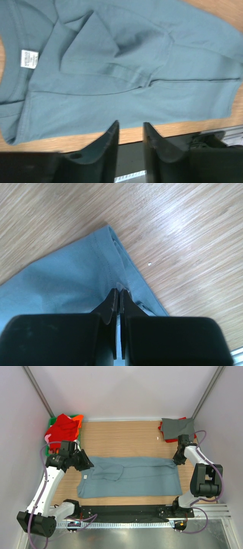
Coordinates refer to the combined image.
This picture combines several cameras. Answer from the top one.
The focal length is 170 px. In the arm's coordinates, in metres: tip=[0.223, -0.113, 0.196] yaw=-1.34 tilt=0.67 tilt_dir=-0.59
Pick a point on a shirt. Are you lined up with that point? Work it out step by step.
Shirt: at (127, 76)
Where the gripper would land if lowered vertically: (80, 74)
Offset right in the image ≈ 0.092 m
Offset up in the image ≈ -0.018 m
Image right, in the arm's axes = (cos(yaw), sin(yaw)) = (cos(-1.34), sin(-1.34)) = (0.229, -0.973)
Image up, in the arm's axes = (-sin(yaw), cos(yaw)) = (0.973, 0.229)
Move = offset right × image right + offset up × image up = 0.092 × (0.229, -0.973) + (-0.018) × (0.973, 0.229) = (0.004, -0.094) m
New position = tip + move = (0.223, -0.113) + (0.004, -0.094) = (0.227, -0.207) m
Distance to move = √(0.004² + (-0.094)²) = 0.094 m
Lined up (within 0.02 m)? 0.094 ≥ 0.02, so no
